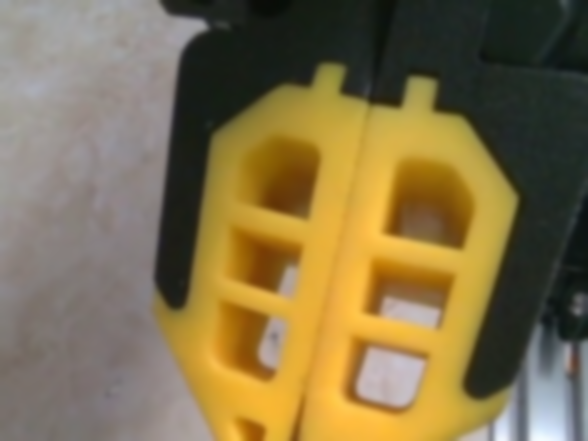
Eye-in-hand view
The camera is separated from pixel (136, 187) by forty-eight centimetres.
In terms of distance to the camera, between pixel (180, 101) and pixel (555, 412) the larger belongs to pixel (555, 412).
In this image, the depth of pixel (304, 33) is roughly nine centimetres.
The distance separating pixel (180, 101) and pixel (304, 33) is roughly two centimetres.
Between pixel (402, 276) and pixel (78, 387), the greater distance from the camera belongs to pixel (78, 387).
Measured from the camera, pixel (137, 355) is thirty-nine centimetres away.
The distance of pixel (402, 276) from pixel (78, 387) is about thirty-three centimetres.
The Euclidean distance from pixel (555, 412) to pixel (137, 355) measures twenty-four centimetres.
